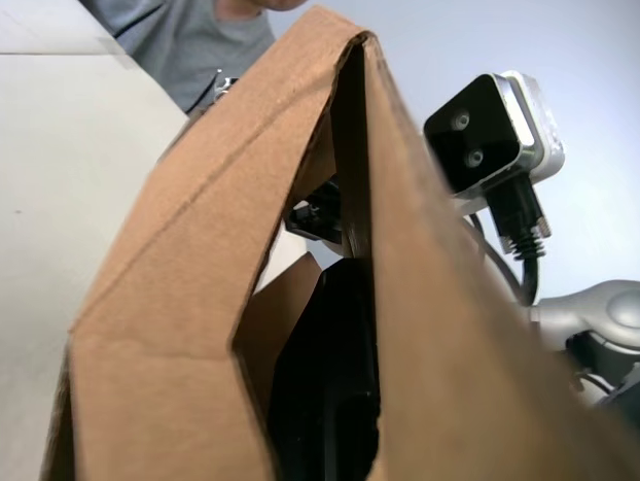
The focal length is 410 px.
- camera depth of the surface at column 352, row 75: 70 millimetres
- camera depth of the surface at column 349, row 38: 62 millimetres
- camera depth of the surface at column 580, row 319: 293 millimetres
- camera depth of the surface at column 148, row 441: 52 millimetres
- camera depth of the surface at column 286, row 204: 58 millimetres
- camera depth of the surface at column 326, row 74: 60 millimetres
